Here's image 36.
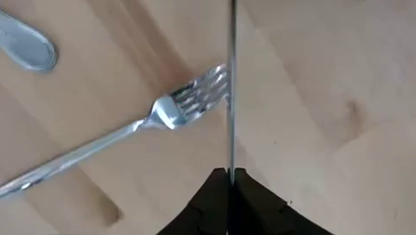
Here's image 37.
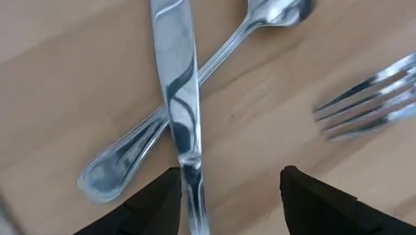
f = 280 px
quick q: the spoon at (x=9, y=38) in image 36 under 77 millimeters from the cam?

No.

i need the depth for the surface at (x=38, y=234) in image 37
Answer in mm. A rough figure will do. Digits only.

129

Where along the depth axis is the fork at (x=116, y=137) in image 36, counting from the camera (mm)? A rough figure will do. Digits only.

169

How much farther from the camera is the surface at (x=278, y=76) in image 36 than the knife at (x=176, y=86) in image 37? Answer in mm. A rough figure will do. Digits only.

30

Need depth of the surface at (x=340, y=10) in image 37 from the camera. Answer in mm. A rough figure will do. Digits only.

170

